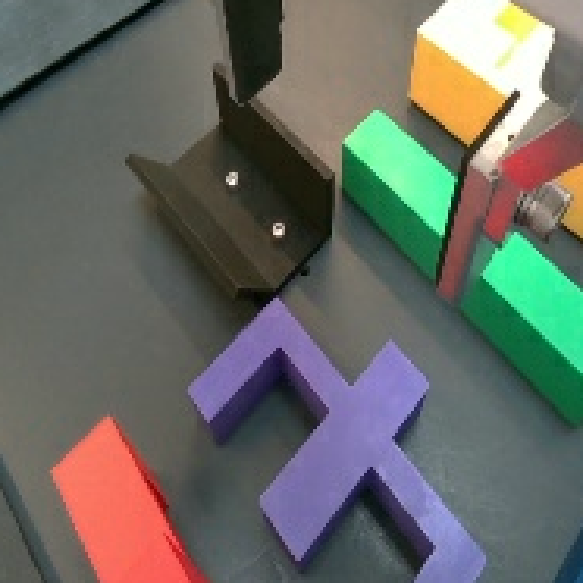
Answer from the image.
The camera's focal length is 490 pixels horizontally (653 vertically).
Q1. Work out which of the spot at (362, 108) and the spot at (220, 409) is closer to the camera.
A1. The spot at (220, 409).

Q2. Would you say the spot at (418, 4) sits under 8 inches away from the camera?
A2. Nope.

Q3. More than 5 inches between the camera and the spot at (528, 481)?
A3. Yep.

